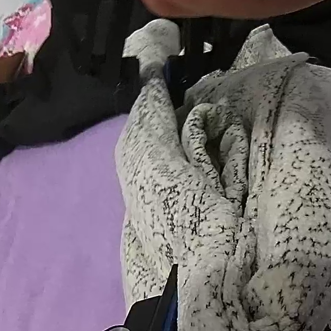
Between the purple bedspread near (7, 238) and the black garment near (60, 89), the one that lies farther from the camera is the black garment.
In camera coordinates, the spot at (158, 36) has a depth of 18.2 cm.
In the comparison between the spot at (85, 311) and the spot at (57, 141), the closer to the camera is the spot at (85, 311).
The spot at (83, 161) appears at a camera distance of 47.1 cm.
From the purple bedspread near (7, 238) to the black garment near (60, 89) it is 30.0 cm.
